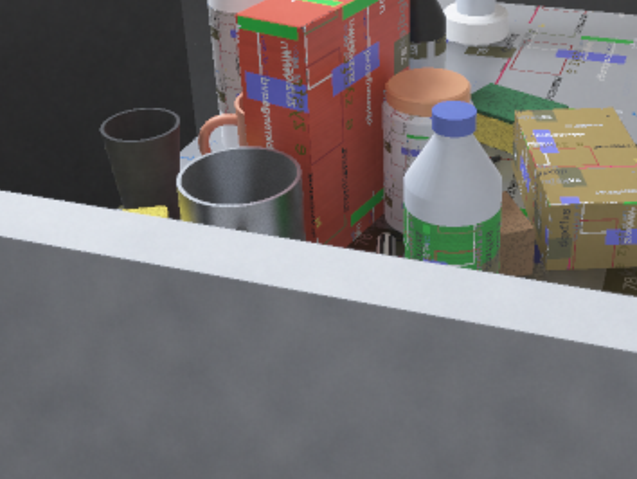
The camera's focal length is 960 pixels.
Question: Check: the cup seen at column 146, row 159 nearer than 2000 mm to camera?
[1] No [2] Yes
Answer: 2

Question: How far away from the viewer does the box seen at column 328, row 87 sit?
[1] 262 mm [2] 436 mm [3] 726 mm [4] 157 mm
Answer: 3

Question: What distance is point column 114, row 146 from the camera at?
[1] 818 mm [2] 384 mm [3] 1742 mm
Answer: 1

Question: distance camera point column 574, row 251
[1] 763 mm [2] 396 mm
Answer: 1

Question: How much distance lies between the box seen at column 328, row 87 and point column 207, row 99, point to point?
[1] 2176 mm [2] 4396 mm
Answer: 1

